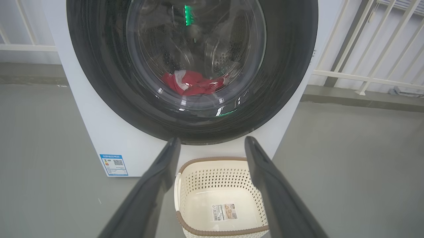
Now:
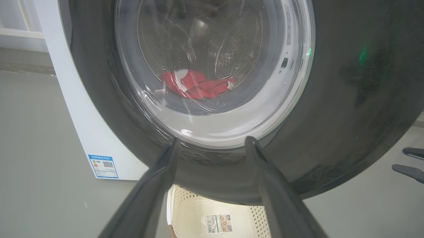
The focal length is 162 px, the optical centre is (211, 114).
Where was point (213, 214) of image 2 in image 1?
[218, 204]
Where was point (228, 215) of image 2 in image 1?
[232, 204]
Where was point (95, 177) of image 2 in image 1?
[106, 175]
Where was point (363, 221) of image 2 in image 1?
[364, 204]
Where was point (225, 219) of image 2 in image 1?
[230, 208]
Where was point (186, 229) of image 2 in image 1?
[193, 218]
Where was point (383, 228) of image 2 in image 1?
[384, 210]
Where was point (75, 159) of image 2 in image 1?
[87, 161]
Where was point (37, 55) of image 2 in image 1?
[43, 67]
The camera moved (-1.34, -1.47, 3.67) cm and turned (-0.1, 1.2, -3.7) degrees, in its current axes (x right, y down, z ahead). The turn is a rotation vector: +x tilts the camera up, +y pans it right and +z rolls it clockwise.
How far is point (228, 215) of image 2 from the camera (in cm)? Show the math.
Same point in image 1: (232, 204)
Lens distortion: small
Without the rotation = (232, 204) rotated by (0.1, -1.2, 3.7) degrees = (223, 204)
Shift in y = 204 − 215 = -11 px
Pixels from centre = 204 − 114 = 90 px
Depth = (focal length × move down − pixels from centre × move ahead) ÷ shift = (162 × (-1.47) − 90 × 3.67) ÷ (-11) = (-238.14 − 330.3) ÷ (-11) = -568.44 ÷ (-11) = 51.7 cm
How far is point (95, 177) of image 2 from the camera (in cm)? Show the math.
Same point in image 1: (106, 175)
Lens distortion: small
Without the rotation = (106, 175) rotated by (0.1, -1.2, 3.7) degrees = (97, 168)
Shift in y = 168 − 177 = -9 px, too small to triangulate
Depth by eye ≈ 55.6 cm
